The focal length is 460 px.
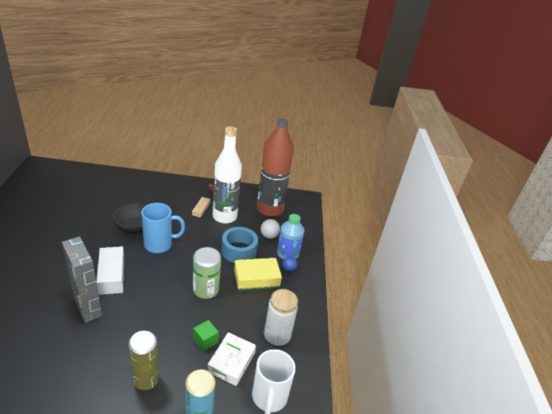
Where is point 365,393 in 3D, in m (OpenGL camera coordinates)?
(0.316, -0.661, -1.648)

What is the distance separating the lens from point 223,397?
3.102 feet

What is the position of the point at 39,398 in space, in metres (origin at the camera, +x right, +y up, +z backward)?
(-0.472, -0.383, -0.889)

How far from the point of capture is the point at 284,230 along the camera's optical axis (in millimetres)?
1248

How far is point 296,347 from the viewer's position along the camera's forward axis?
3.504 ft

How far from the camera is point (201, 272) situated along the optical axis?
1.09m

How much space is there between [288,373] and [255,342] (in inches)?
5.74

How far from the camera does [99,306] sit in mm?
1041

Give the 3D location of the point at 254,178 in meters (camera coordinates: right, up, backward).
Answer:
(-0.142, 0.183, -2.951)

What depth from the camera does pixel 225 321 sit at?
1.10m

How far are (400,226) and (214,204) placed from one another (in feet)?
1.97

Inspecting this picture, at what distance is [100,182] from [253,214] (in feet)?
1.69

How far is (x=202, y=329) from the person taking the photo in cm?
102.3

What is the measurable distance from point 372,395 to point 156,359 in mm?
923

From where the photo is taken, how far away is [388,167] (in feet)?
8.95

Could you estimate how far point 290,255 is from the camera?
1.28m

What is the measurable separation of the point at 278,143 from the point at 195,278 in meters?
0.45

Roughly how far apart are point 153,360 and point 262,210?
25.84 inches
